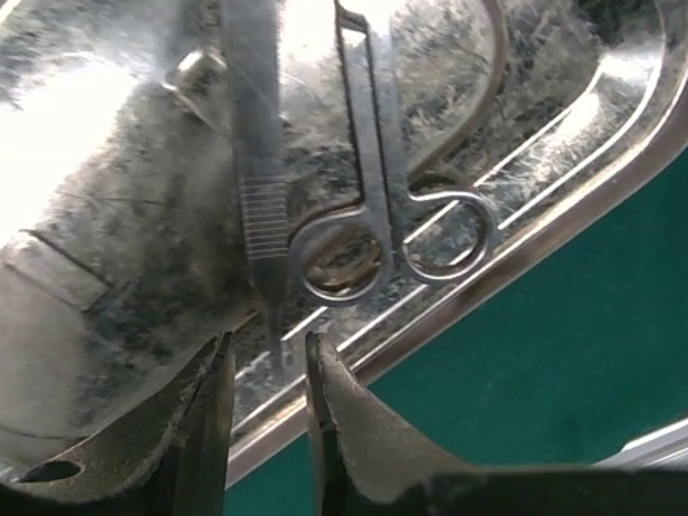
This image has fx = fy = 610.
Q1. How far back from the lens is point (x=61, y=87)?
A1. Roughly 11.9 cm.

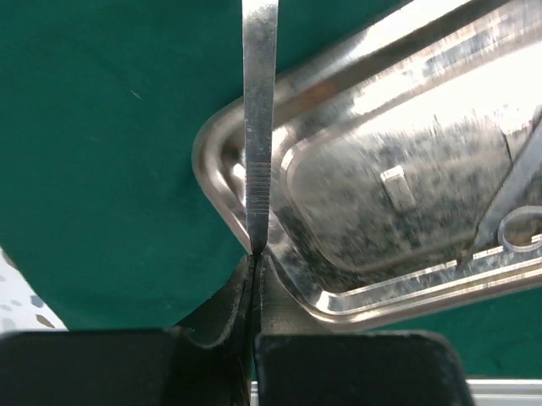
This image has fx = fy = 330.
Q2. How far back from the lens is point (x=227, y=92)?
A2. Roughly 16.6 cm.

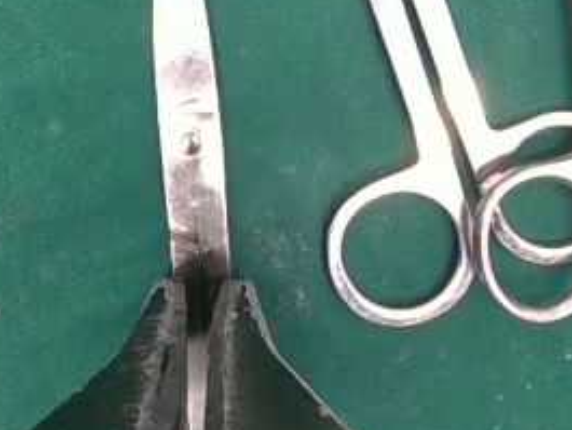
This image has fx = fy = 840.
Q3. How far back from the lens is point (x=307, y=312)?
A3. Roughly 15.2 cm.

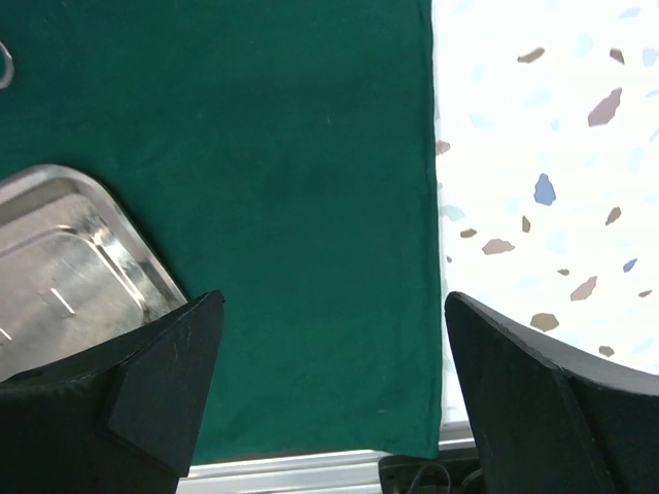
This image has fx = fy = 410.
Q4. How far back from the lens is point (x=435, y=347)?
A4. Roughly 30.0 cm.

